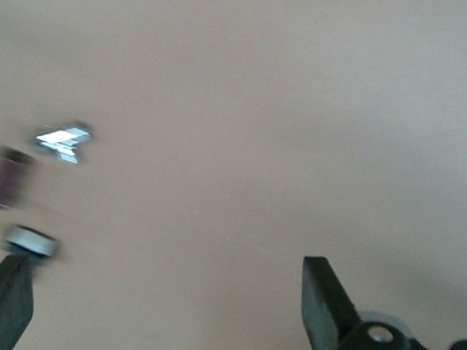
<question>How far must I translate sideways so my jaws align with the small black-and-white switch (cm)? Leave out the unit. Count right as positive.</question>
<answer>-17.4</answer>
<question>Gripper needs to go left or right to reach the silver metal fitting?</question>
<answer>left</answer>
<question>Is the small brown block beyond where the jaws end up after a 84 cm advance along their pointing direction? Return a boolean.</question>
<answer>False</answer>
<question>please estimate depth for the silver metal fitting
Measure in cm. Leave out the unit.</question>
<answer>49.3</answer>
